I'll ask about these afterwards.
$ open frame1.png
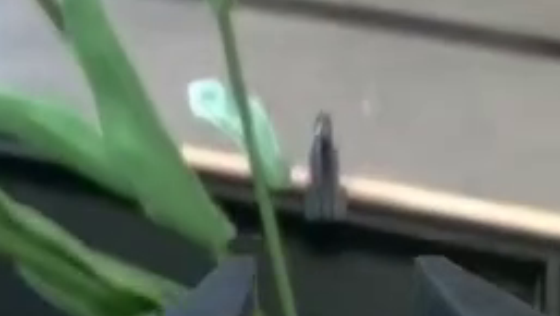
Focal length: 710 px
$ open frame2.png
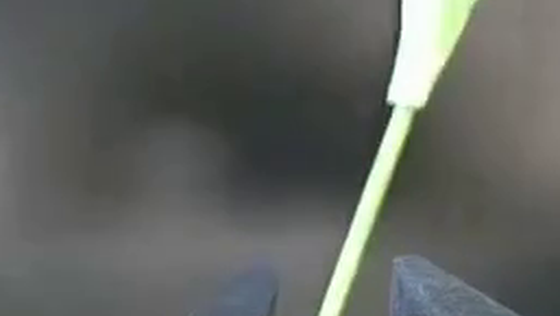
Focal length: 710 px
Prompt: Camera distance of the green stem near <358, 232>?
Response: 16.9 cm.

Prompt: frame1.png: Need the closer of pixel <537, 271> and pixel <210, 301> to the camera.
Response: Pixel <210, 301>.

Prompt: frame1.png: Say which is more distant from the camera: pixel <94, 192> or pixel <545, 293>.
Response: Pixel <94, 192>.

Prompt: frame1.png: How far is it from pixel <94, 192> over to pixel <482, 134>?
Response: 118.7 cm.

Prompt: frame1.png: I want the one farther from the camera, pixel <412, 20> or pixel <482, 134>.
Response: Pixel <412, 20>.

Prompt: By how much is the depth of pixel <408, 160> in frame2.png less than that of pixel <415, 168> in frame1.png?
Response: 132.2 cm.

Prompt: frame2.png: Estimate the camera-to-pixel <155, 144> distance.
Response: 16.6 cm.

